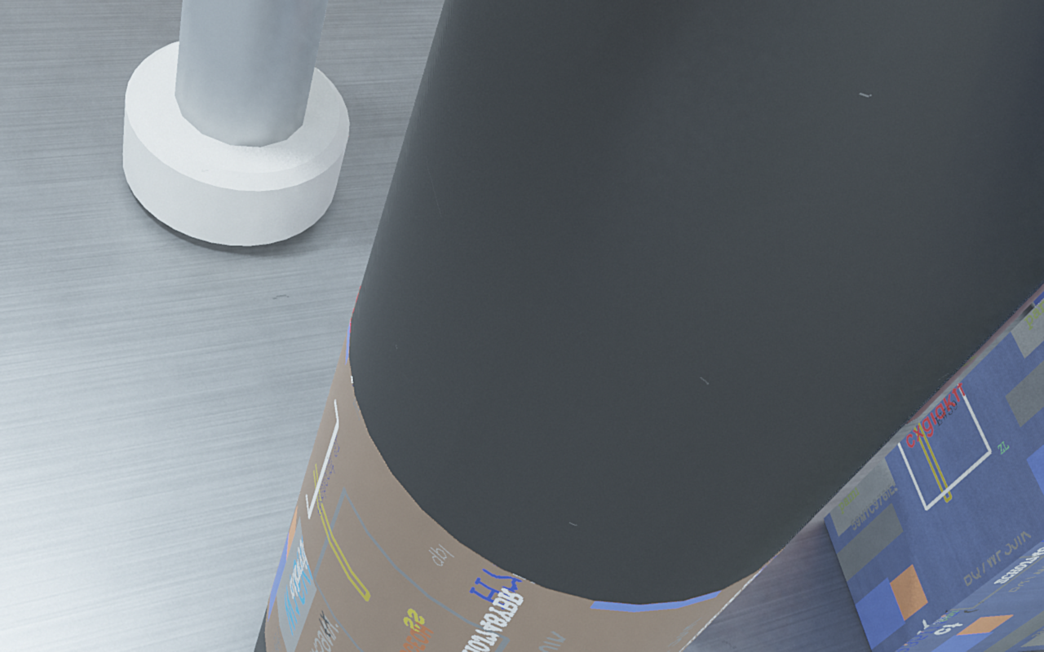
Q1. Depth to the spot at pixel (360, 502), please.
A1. 20.4 centimetres.

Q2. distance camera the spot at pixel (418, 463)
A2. 18.2 centimetres.

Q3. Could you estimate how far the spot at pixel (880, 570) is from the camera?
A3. 37.7 centimetres.

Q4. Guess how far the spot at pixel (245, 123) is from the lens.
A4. 37.9 centimetres.

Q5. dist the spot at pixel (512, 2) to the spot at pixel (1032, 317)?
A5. 23.1 centimetres.

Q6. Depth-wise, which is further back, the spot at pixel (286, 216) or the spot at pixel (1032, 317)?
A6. The spot at pixel (286, 216).

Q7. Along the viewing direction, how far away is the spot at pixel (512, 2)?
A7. 13.5 centimetres.

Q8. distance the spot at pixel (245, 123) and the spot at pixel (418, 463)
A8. 22.6 centimetres.

